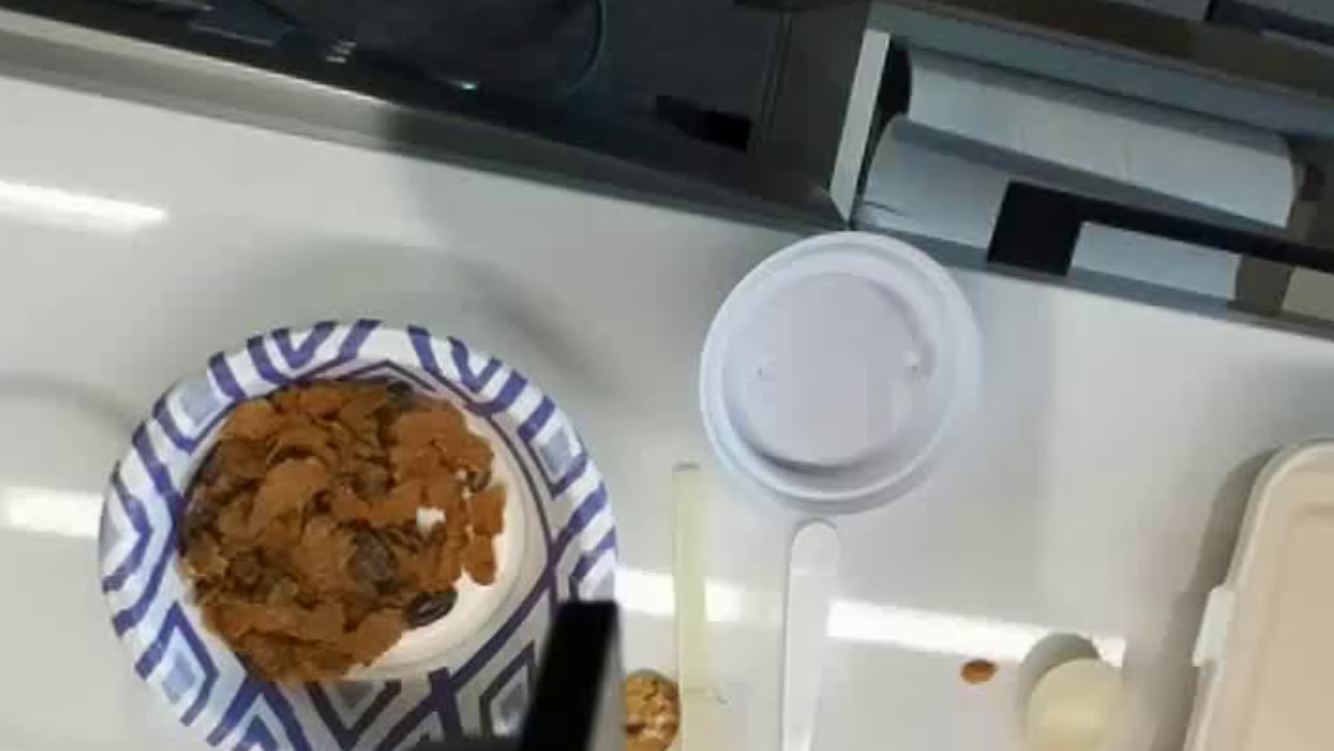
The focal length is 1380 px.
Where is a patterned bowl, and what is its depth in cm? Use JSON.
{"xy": [445, 688], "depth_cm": 45.8}
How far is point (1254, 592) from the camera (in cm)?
50.9
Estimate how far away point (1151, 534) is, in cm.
49.7
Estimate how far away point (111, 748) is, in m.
0.46
